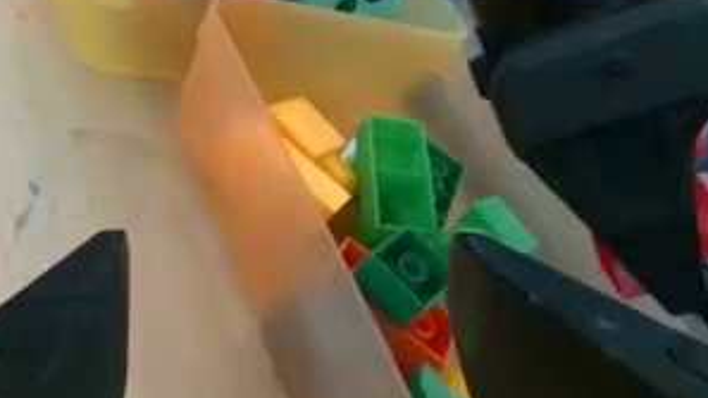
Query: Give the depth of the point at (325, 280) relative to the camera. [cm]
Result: 29.4 centimeters
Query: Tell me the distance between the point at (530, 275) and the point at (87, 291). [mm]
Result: 51 millimeters
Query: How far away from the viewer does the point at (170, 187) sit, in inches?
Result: 14.2 inches
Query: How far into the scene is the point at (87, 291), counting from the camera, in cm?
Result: 8.1 centimeters
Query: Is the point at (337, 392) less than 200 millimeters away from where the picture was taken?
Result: no
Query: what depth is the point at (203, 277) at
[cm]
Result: 33.5 centimeters
